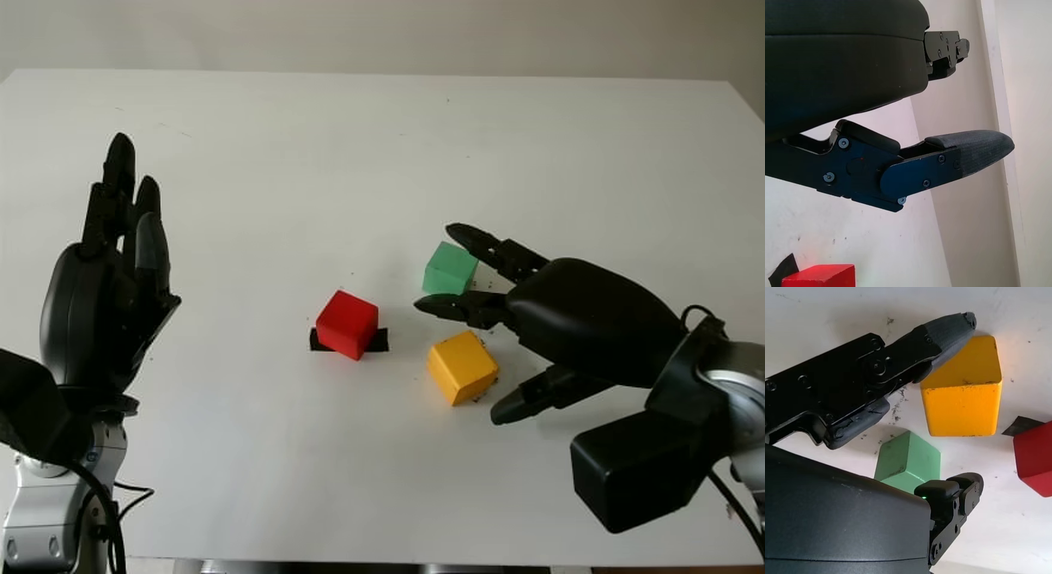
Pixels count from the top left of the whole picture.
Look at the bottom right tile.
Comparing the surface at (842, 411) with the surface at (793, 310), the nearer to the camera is the surface at (842, 411).
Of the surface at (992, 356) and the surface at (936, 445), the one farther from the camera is the surface at (936, 445).
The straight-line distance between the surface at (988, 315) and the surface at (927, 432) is 13 cm.
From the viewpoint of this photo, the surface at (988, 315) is 16 cm away.
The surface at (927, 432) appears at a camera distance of 26 cm.
